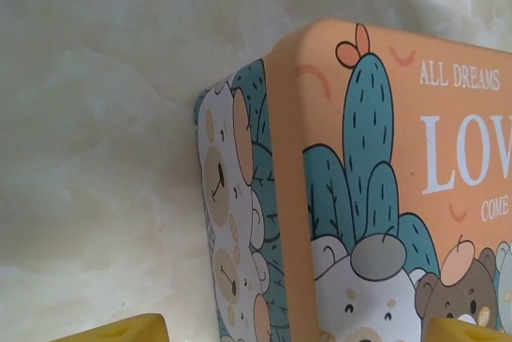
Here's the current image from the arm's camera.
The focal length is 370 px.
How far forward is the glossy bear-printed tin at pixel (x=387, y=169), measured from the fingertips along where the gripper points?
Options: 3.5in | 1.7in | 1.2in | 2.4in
1.2in
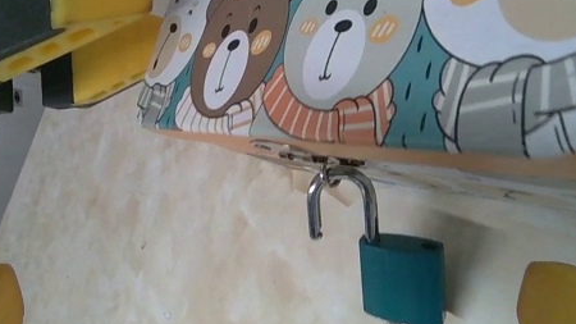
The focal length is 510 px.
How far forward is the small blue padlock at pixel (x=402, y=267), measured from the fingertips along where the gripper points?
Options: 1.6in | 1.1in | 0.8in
1.6in
